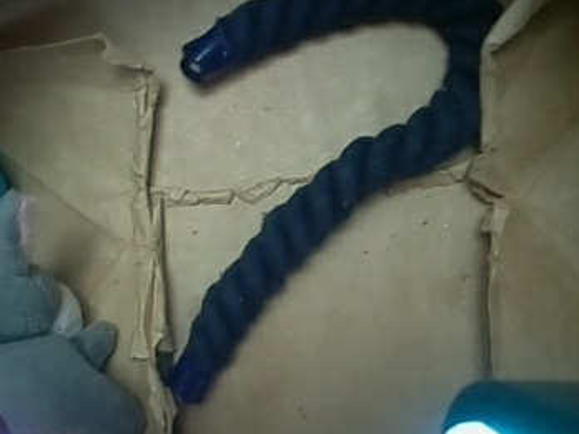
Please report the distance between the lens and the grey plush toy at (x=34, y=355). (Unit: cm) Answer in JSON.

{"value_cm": 14.4}

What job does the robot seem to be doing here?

It's not certain, but it may be about to pick up the dark blue rope.

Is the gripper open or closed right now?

It can't be clearly seen.

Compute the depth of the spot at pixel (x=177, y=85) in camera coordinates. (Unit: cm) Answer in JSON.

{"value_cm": 18.0}

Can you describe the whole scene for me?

A thick, twisted dark blue rope with shiny blue end caps lies in a curve on a brown, cardboard-like surface with creased, crumpled seams. Part of a grey soft toy shows at the left edge, and a dark object with a bright bluish-white glow sits in the bottom right corner.

